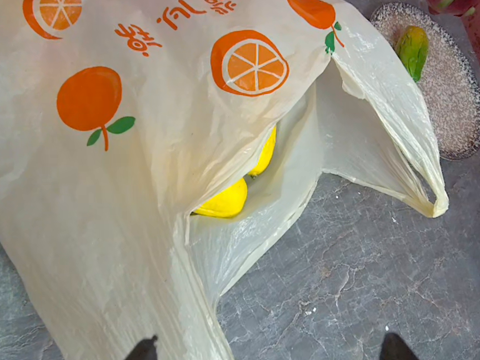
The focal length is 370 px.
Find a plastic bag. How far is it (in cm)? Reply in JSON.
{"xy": [112, 65], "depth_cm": 24.1}
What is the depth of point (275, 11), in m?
0.291
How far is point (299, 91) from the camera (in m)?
0.258
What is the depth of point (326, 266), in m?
0.413
